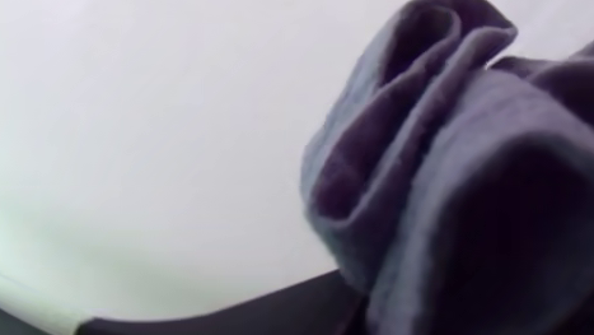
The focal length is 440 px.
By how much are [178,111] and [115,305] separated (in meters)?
0.70

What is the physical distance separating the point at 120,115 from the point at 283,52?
21.6cm

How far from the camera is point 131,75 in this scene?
16.57 inches

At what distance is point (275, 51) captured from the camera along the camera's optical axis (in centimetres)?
37.2

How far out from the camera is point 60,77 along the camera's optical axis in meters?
0.44

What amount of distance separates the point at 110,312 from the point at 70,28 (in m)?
0.82

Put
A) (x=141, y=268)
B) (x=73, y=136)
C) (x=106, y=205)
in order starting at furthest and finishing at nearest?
(x=141, y=268), (x=106, y=205), (x=73, y=136)

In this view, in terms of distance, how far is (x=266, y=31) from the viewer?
0.36 metres

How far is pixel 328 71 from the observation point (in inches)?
14.89

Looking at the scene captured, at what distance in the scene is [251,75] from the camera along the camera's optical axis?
39.5 centimetres

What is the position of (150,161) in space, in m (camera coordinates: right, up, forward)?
(-0.180, 0.006, 0.514)

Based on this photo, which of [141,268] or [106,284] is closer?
[141,268]

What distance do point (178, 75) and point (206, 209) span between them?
0.21 metres

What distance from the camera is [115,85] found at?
0.44 metres

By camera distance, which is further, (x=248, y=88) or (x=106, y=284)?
(x=106, y=284)

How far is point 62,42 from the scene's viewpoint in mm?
404

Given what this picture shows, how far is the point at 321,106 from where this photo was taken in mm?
408

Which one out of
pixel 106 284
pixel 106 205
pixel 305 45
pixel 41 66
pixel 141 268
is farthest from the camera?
pixel 106 284

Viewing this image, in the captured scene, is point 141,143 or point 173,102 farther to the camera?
point 141,143

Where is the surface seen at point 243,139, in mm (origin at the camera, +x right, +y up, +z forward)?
(-57, 29, 458)

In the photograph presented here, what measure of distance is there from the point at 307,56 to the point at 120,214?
0.41 metres

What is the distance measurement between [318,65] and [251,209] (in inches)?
9.27

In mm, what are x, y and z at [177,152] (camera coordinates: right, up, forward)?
(-140, 16, 494)
